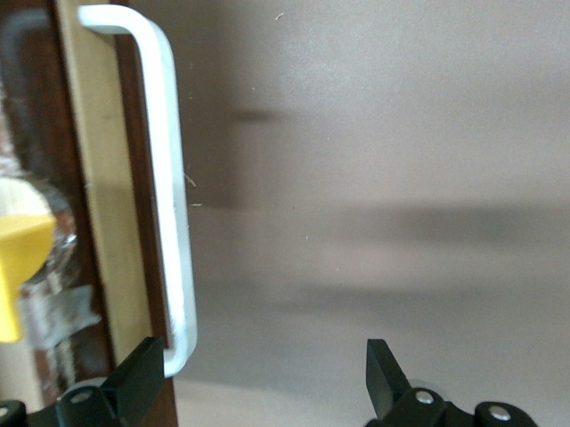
Seen from the wrist camera, is moving the handle @ x=169, y=179 toward the block @ x=17, y=266 a move to the right or to the left?
left
For the block @ x=17, y=266 to reach the handle @ x=169, y=179, which vertical direction in the image does it need to move?
up
